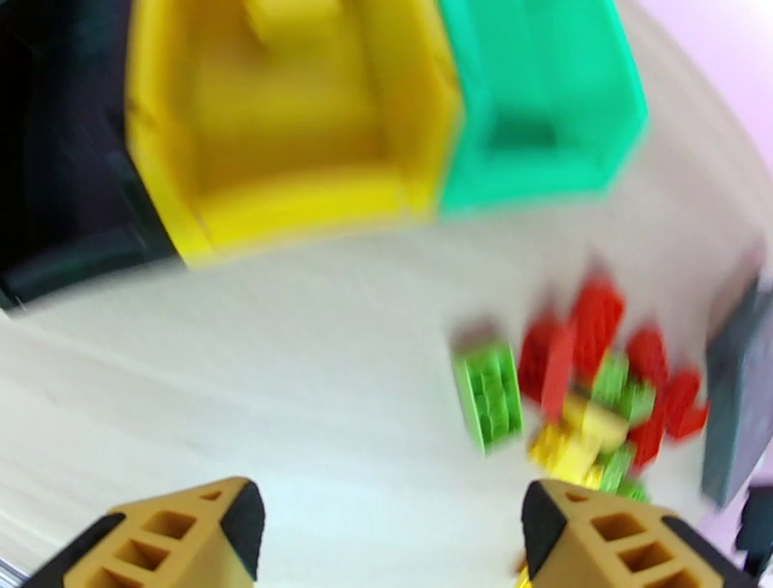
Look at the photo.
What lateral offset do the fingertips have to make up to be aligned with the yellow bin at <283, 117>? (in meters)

0.058 m left

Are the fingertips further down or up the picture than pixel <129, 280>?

Down

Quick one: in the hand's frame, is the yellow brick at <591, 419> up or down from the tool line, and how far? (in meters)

0.103 m down

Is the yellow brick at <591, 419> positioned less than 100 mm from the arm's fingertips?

No

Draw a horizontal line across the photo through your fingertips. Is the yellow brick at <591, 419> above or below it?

Above

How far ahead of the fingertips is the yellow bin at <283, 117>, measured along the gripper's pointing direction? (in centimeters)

15.9 cm

